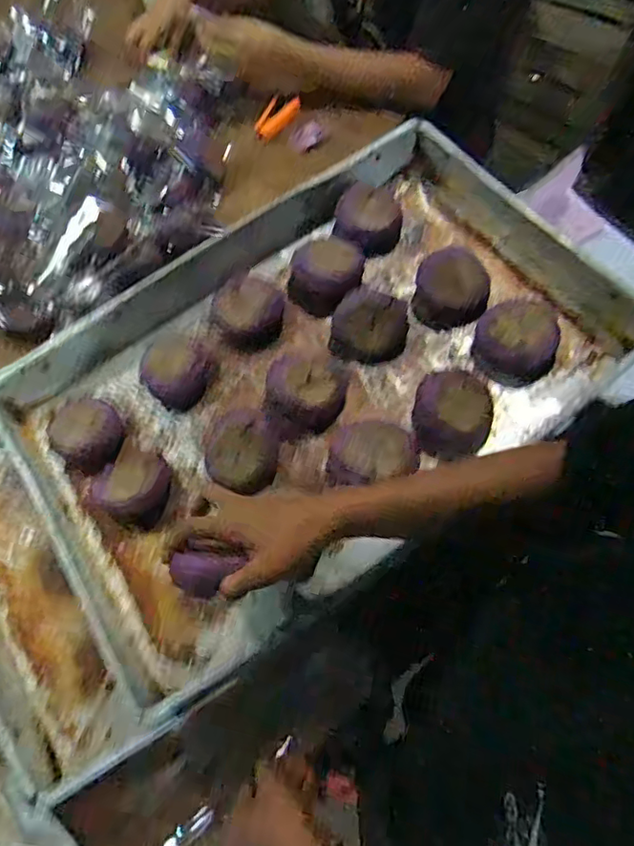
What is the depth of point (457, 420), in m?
0.581
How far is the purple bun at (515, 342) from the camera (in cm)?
62.6
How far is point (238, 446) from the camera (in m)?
0.604
